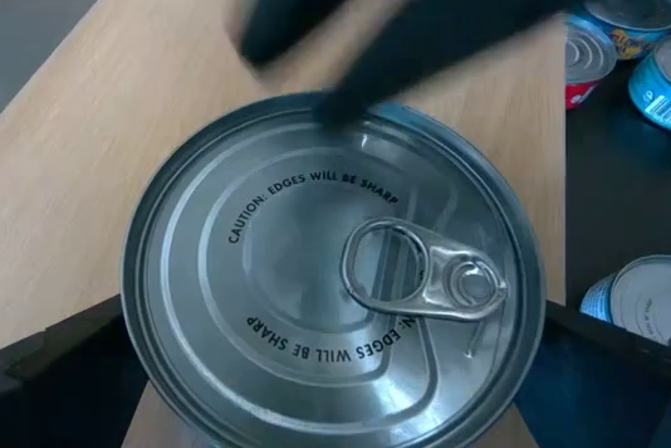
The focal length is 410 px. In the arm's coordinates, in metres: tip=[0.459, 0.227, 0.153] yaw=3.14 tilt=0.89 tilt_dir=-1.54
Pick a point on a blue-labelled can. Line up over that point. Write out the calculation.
Blue-labelled can: at (637, 19)
Where the gripper would land: (322, 296)
Offset right in the picture ≈ 0.282 m
Offset up in the picture ≈ 0.281 m
Picture right, in the arm's axes = (cos(yaw), sin(yaw)) = (cos(3.14), sin(3.14)) = (-1.000, 0.002)
Picture up, in the arm's axes = (-sin(yaw), cos(yaw)) = (-0.002, -1.000)
Move = offset right * picture right + offset up * picture up = 0.282 * (-1.000, 0.002) + 0.281 * (-0.002, -1.000) = (-0.283, -0.280) m
Goal = tip + move = (0.459, 0.227) + (-0.283, -0.280) = (0.176, -0.053) m
Length of the move = sqrt((-0.283)^2 + (-0.280)^2) = 0.398 m
Lined up before moving (within 0.02 m)? 0.398 >= 0.02, so no
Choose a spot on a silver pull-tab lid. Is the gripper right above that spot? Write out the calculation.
Silver pull-tab lid: at (461, 290)
Where the gripper would land: (322, 296)
Offset right in the picture ≈ 0.023 m
Offset up in the picture ≈ -0.012 m
Picture right, in the arm's axes = (cos(yaw), sin(yaw)) = (cos(3.14), sin(3.14)) = (-1.000, 0.002)
Picture up, in the arm's axes = (-sin(yaw), cos(yaw)) = (-0.002, -1.000)
Move = offset right * picture right + offset up * picture up = 0.023 * (-1.000, 0.002) + (-0.012) * (-0.002, -1.000) = (-0.023, 0.012) m
Goal = tip + move = (0.459, 0.227) + (-0.023, 0.012) = (0.436, 0.239) m
Length of the move = sqrt((-0.023)^2 + 0.012^2) = 0.026 m
Lined up (within 0.02 m)? 0.026 >= 0.02, so no
